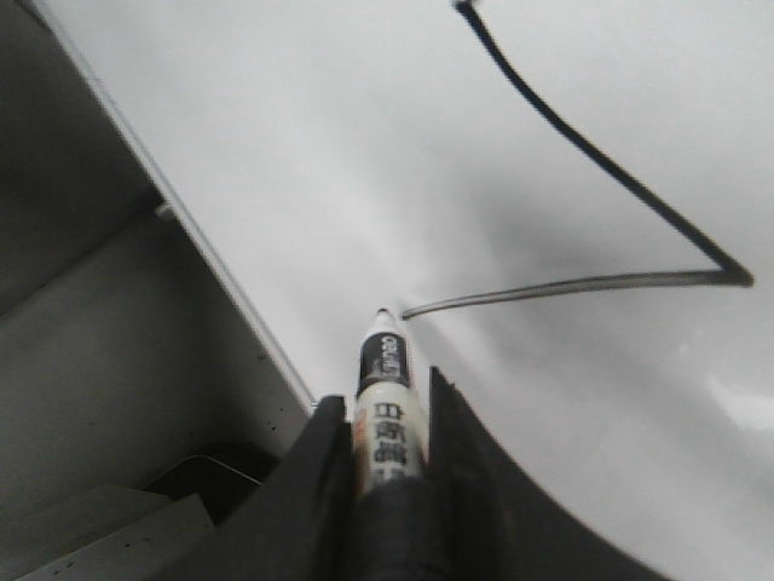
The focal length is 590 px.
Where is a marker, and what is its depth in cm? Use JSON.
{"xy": [388, 412], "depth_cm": 10.3}
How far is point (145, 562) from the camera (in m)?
0.668
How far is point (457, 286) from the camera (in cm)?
19.9
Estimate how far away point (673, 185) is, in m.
0.130
